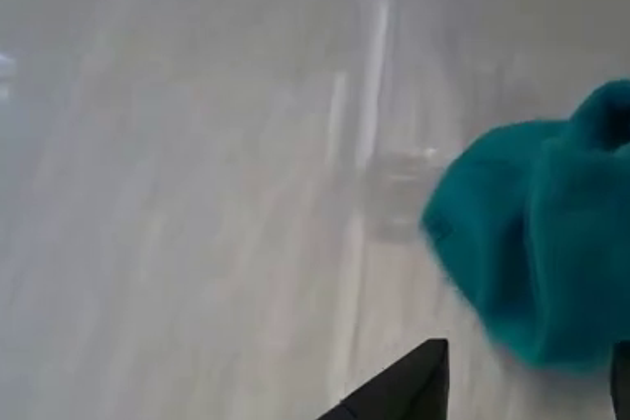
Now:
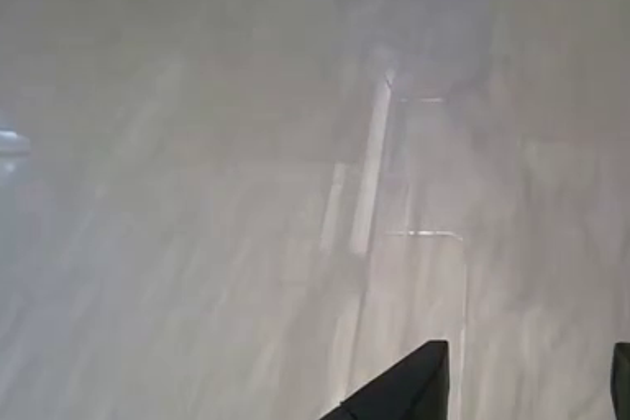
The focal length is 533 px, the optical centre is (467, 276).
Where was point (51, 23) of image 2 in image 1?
out of view
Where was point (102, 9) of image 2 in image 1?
out of view
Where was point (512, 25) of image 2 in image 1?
out of view
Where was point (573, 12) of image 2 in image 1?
out of view
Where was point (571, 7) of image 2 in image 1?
out of view
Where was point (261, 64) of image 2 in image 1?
out of view
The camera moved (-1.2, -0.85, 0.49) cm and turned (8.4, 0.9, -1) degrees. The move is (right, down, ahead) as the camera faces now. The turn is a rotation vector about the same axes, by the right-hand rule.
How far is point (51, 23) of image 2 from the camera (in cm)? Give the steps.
Match in image 1: out of view, so can't triangulate
Depth ≈ 27.8 cm
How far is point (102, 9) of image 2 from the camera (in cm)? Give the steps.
Match in image 1: out of view, so can't triangulate
Depth ≈ 28.4 cm
